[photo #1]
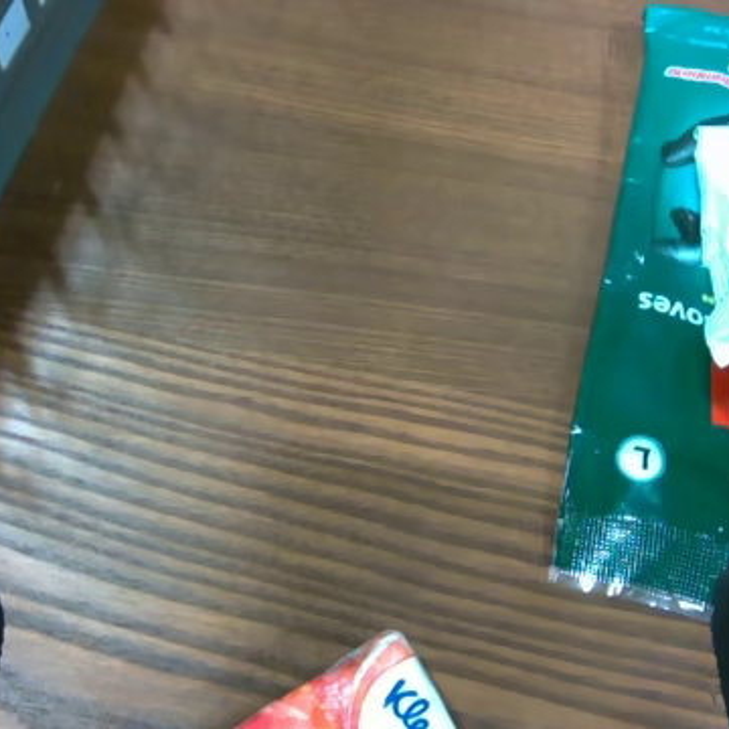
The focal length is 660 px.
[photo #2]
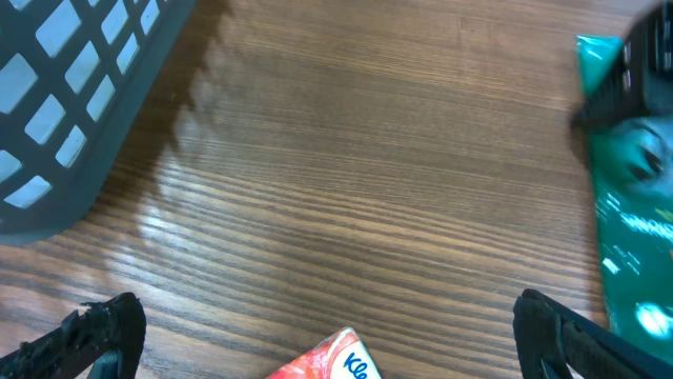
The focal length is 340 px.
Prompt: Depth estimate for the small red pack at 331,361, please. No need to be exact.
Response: Approximately 16 centimetres.

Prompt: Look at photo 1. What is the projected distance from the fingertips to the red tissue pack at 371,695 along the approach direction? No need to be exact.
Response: Approximately 5 centimetres.

